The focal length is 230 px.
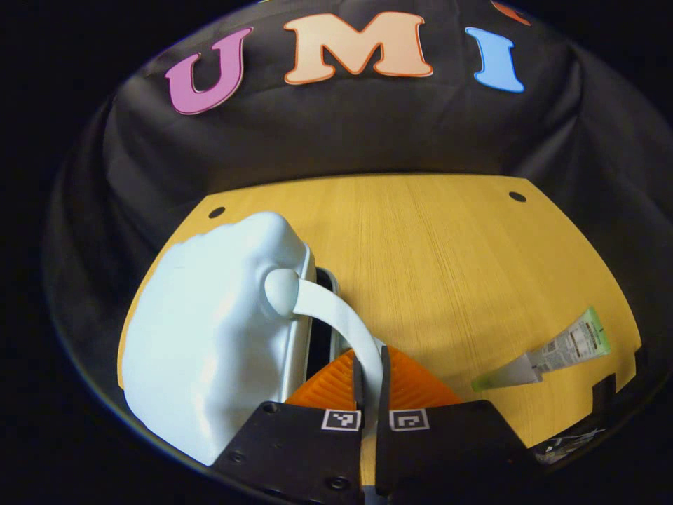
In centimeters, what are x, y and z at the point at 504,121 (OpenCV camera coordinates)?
(43.3, -42.1, 38.1)

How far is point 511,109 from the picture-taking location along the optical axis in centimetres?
34.3

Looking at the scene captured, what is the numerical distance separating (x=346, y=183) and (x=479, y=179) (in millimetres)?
388

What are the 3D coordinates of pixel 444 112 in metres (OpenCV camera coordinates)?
(0.247, -0.405, 0.410)

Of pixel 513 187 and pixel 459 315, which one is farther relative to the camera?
pixel 513 187

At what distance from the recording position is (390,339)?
26.1 cm

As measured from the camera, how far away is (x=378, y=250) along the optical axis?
1.259 ft

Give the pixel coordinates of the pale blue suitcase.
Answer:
(207, 337)

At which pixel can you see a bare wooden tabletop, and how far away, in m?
[432,266], 0.336 m

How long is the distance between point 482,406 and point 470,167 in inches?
26.58

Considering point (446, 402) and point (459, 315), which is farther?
point (459, 315)

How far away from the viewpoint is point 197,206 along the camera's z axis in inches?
25.57

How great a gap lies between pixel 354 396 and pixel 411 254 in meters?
0.313

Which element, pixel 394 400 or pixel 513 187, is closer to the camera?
pixel 394 400

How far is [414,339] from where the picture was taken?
0.255m

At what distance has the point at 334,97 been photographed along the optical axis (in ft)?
1.362

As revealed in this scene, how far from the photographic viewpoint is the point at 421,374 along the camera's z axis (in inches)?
3.80

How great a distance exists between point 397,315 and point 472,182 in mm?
498

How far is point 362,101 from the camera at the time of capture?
1.374ft
